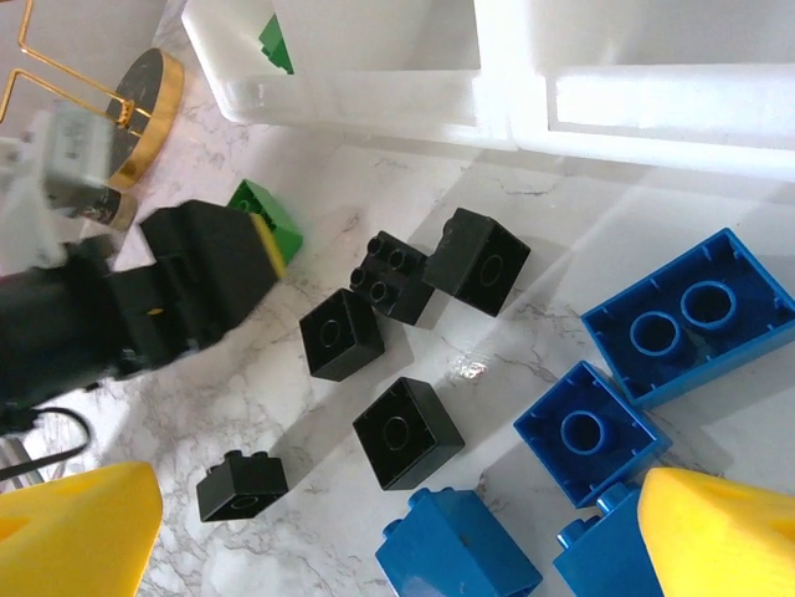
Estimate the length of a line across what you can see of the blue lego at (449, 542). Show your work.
True span ≈ 4.6 cm
Edge pixels: (384, 542), (514, 542)
Span in the image = 514 − 384 = 130 px
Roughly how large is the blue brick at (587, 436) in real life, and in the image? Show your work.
True span ≈ 3.1 cm
Edge pixels: (549, 471), (625, 403)
Span in the image = √((625 − 549)² + (471 − 403)²) = 102 px
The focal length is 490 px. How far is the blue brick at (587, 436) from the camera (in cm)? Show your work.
Depth = focal length × true span / span in the image = 490 × 3.1 / 102 = 14.9 cm
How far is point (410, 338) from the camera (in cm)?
22.6
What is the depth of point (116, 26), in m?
0.612
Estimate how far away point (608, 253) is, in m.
0.179
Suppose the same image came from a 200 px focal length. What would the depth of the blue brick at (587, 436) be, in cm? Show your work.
Depth = focal length × true span / span in the image = 200 × 3.1 / 102 = 6.1 cm
